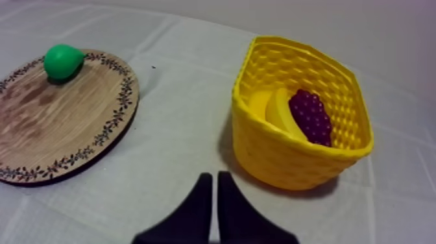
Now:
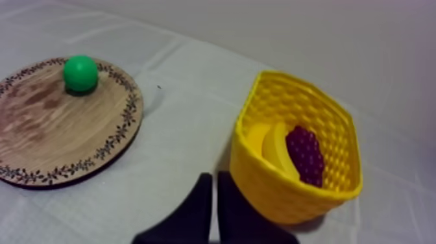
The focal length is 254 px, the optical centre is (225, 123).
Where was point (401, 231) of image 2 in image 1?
[418, 190]
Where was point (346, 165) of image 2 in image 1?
[354, 124]
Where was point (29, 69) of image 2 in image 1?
[21, 69]
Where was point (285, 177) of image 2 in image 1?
[291, 138]
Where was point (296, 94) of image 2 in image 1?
[294, 57]
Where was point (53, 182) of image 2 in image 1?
[54, 176]
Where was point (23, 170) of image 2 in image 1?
[23, 169]
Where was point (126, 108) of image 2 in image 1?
[121, 91]
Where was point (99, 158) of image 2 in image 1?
[98, 145]
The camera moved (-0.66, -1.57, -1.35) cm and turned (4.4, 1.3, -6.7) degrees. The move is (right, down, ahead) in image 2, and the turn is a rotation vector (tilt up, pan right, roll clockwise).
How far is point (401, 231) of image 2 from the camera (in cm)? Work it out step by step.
Same point in image 1: (418, 190)
Lens distortion: too large to triangulate
Depth ≈ 36.1 cm
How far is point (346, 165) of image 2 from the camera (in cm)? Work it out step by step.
Same point in image 1: (354, 124)
Lens distortion: too large to triangulate
Depth ≈ 34.1 cm
